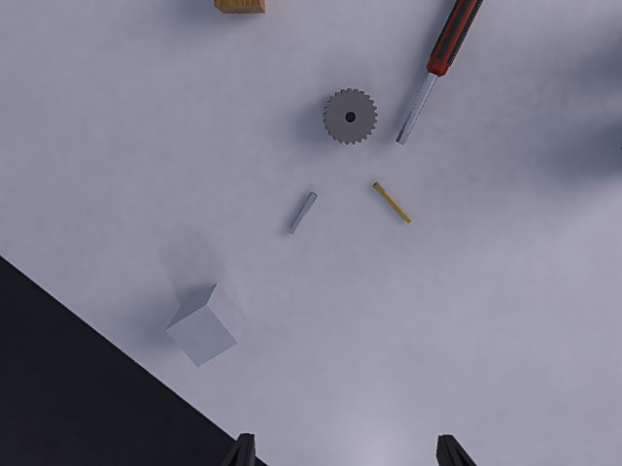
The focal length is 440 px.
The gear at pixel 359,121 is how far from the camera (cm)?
32.7
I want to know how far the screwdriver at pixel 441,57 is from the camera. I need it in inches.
12.4
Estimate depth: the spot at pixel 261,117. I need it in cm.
34.7
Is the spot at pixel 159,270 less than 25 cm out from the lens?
No
